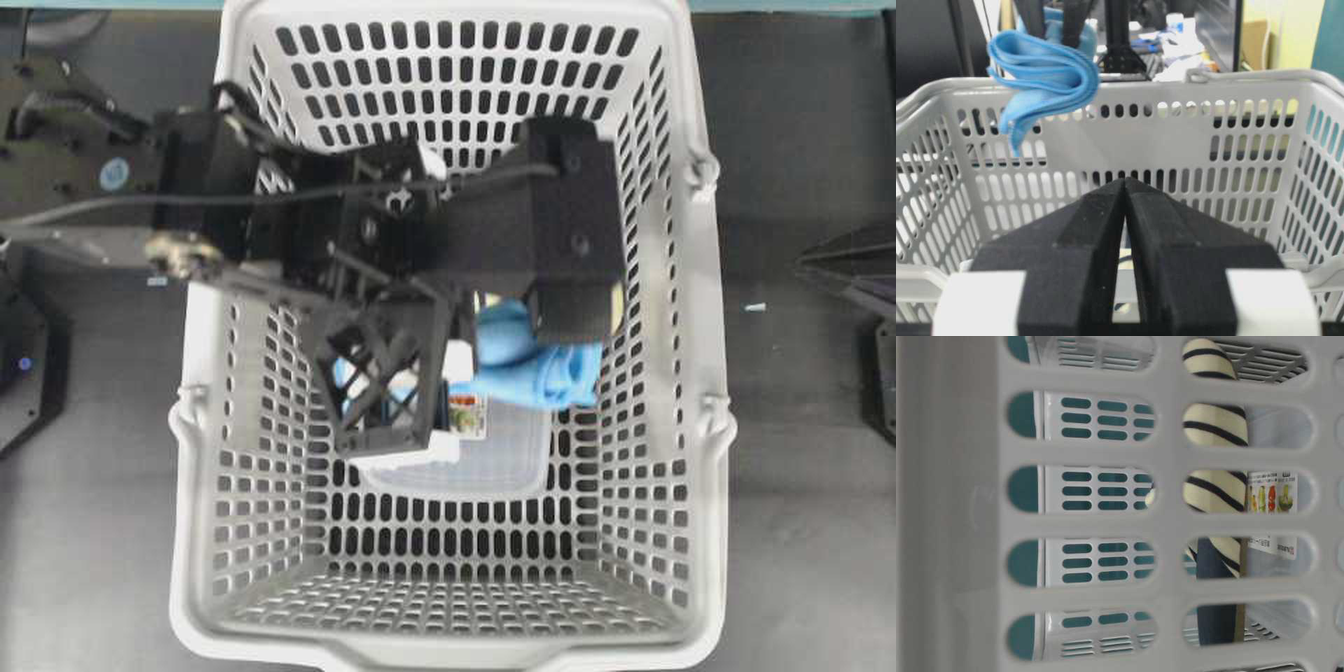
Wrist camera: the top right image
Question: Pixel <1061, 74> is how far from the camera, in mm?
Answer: It's about 335 millimetres away.

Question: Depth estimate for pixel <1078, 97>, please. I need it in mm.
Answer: Pixel <1078, 97> sits about 336 millimetres away.

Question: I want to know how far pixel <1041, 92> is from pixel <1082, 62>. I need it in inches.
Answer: Close to 1.5 inches.

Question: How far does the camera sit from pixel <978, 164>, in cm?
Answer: The depth is 49.5 centimetres.

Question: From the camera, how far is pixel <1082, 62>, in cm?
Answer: Around 33.2 centimetres.

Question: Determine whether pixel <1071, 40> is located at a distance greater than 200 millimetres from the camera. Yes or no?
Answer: yes

